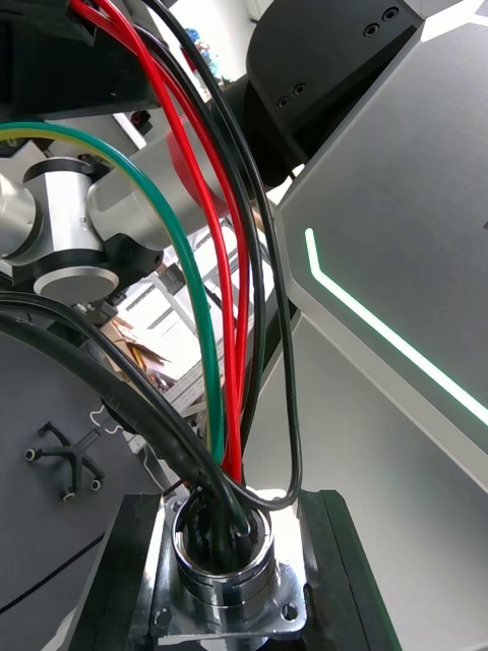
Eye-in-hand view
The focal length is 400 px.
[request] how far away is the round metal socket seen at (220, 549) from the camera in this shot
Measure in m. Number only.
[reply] 0.084
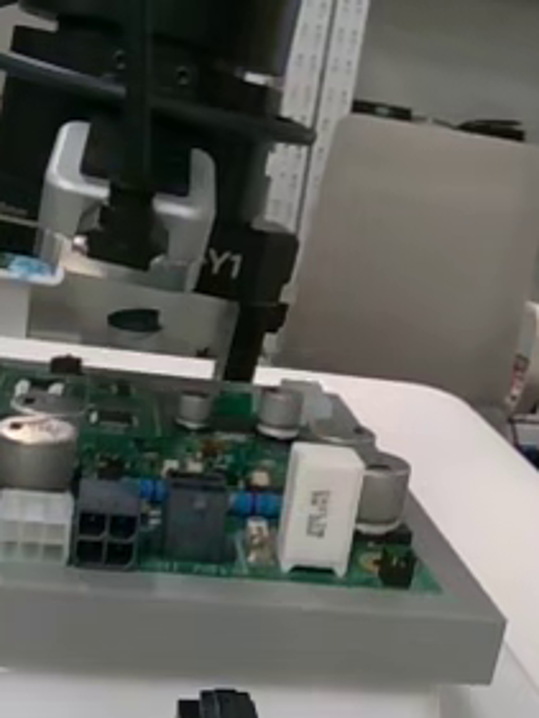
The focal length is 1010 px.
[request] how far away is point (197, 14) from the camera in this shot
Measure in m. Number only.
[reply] 0.302
